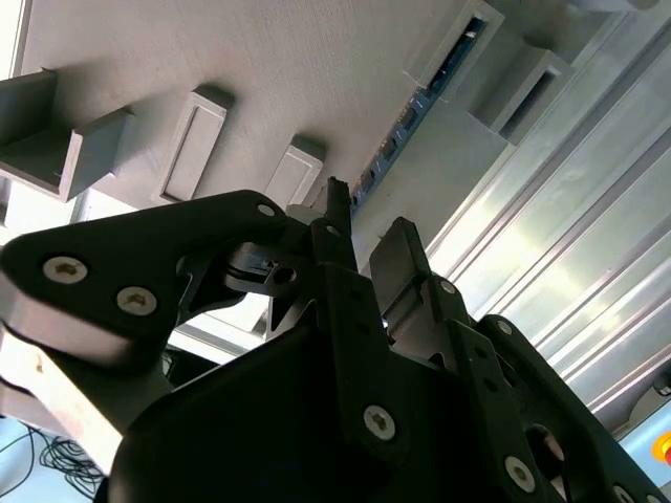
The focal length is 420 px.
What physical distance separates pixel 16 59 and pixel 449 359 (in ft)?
0.721

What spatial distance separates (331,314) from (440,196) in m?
0.143

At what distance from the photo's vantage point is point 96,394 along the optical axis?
0.211ft

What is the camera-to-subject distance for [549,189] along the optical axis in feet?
0.702

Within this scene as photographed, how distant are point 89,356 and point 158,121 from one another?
0.152 metres

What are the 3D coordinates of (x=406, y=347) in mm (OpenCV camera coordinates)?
(21, 29, 122)

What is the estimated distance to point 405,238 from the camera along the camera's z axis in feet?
0.490

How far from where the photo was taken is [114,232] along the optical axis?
3.23 inches

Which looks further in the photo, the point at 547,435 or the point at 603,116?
the point at 603,116

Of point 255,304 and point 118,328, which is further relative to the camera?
point 255,304

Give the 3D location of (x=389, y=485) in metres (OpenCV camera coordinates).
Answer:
(0.008, 0.036, 0.063)

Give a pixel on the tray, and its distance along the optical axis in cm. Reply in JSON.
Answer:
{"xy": [193, 148], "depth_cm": 18.9}

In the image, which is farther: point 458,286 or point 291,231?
point 458,286

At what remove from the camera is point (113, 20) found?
0.559ft

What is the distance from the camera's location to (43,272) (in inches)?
2.64

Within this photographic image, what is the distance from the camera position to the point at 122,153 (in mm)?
200

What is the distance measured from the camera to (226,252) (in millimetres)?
105

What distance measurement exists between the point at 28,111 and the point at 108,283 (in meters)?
0.152
